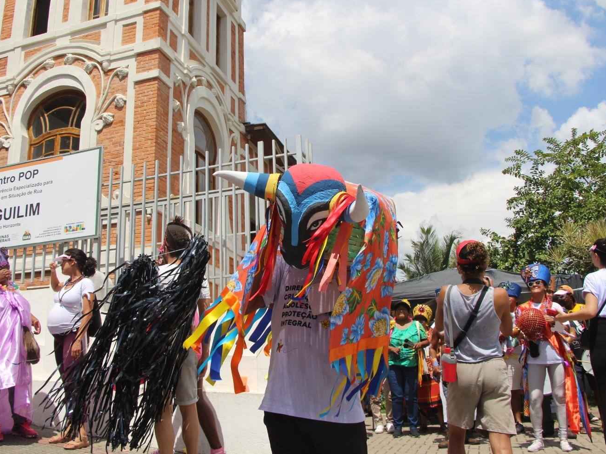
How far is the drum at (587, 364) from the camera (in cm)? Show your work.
Opposite edges: (584, 349), (588, 374)
Physical span ≈ 34.3 cm
Span in pixels = √((588 - 584)² + (374 - 349)²) = 25 px
Focal length ≈ 540 px
Depth = focal length · physical span / span in pixels = 540 · 34.3 / 25 = 740.9 cm
